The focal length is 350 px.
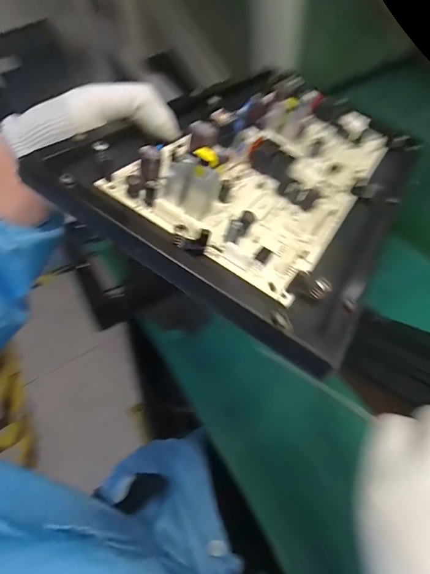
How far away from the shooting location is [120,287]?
0.480 m

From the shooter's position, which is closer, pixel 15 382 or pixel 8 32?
pixel 15 382

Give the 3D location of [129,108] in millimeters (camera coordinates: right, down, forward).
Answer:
(-55, -115, 228)

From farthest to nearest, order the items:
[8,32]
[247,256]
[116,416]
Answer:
[8,32] > [116,416] > [247,256]

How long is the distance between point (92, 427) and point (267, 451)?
1.028m

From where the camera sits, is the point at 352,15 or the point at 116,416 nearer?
the point at 352,15

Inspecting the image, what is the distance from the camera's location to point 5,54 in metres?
1.636

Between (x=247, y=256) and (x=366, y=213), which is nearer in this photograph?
(x=247, y=256)

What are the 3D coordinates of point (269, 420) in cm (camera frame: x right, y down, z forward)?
(5.6, 13.6, 35.7)

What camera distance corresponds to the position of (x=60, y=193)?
0.188 m

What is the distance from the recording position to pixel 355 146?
334 mm

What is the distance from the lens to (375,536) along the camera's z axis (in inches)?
6.02

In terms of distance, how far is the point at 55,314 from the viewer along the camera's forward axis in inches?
48.33

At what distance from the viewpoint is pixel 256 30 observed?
42.6cm

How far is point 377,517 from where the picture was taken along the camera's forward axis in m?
0.155

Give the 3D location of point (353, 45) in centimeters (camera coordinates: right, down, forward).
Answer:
(24.8, -43.1, 63.1)

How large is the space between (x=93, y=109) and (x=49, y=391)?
123.5 centimetres

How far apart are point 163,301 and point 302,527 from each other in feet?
0.927

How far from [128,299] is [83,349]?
0.895 m

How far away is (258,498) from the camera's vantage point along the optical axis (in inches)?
13.07

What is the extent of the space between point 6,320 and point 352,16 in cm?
70.7

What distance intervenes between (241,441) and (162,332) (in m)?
0.158

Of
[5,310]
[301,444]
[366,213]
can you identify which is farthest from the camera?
[301,444]
